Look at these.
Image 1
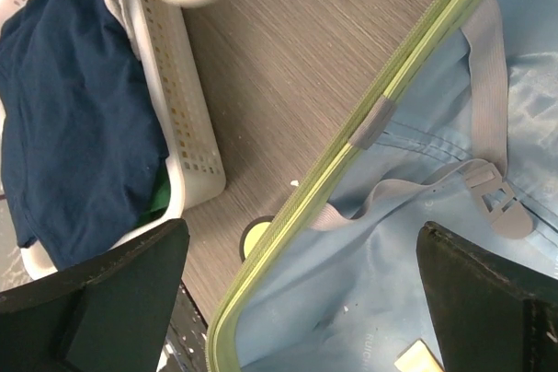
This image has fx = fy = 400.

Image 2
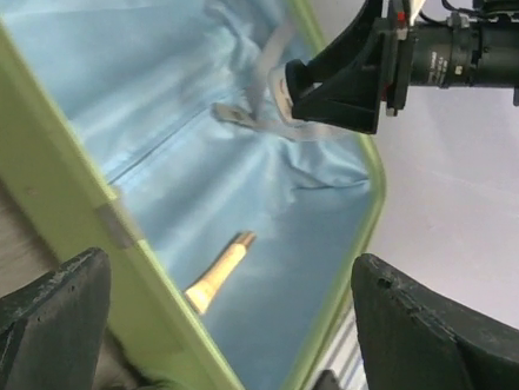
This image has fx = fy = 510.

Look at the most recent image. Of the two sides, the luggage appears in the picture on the left.
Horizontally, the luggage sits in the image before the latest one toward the right.
